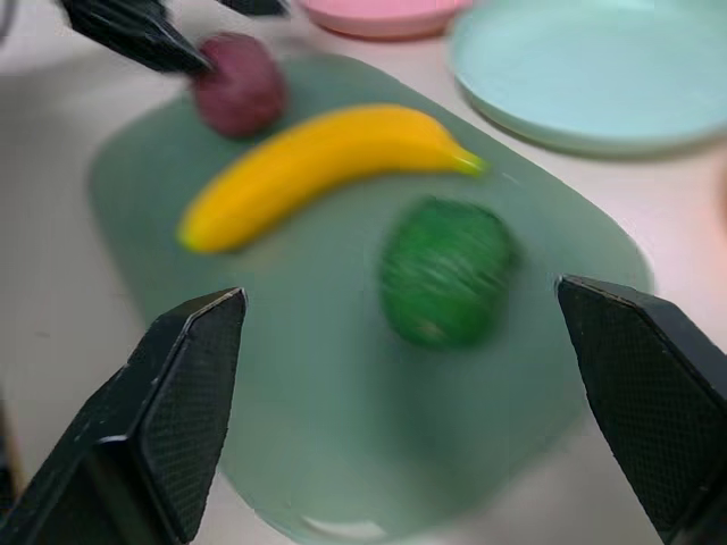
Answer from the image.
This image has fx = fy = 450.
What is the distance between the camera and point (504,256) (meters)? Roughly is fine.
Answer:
0.16
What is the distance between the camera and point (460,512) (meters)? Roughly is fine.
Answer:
0.15
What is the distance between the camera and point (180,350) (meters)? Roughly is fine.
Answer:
0.07
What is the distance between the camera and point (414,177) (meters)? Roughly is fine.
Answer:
0.25
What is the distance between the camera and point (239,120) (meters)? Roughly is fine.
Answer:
0.26
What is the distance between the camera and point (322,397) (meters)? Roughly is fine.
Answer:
0.18
